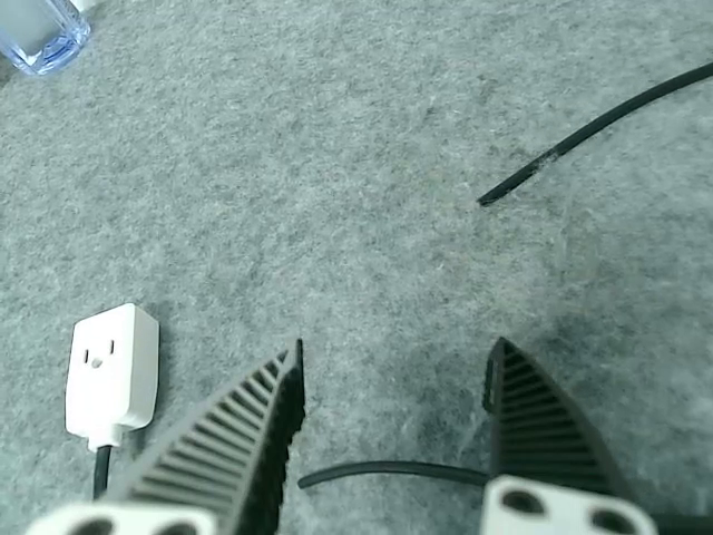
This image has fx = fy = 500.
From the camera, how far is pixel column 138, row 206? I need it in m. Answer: approximately 0.235 m
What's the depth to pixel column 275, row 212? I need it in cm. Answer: approximately 21.1 cm
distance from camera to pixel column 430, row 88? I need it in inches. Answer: approximately 8.5 in
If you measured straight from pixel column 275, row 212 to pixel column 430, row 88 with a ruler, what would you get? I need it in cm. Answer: approximately 8.5 cm
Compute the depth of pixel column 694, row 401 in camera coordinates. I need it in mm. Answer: approximately 142 mm
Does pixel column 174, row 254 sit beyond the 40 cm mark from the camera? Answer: no
